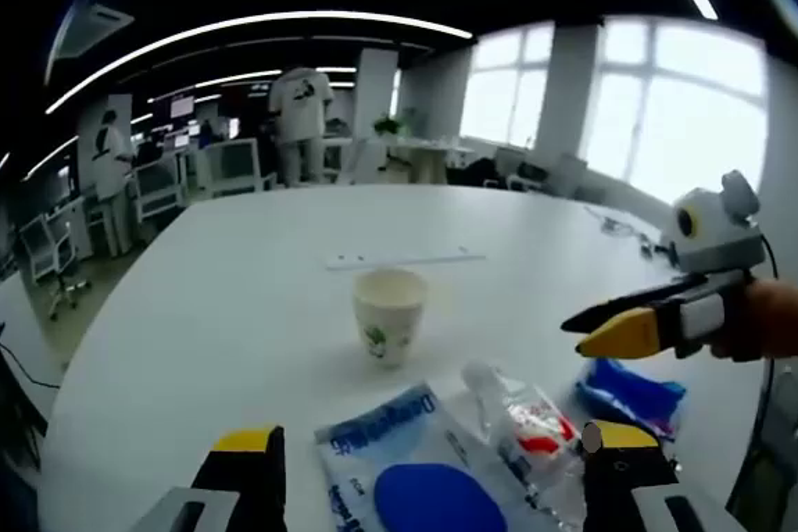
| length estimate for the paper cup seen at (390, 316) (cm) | 9.6 |
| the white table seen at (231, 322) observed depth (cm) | 30.9 |
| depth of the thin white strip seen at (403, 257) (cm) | 50.1 |
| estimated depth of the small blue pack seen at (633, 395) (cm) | 24.5 |
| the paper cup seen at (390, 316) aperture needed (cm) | 5.7 |
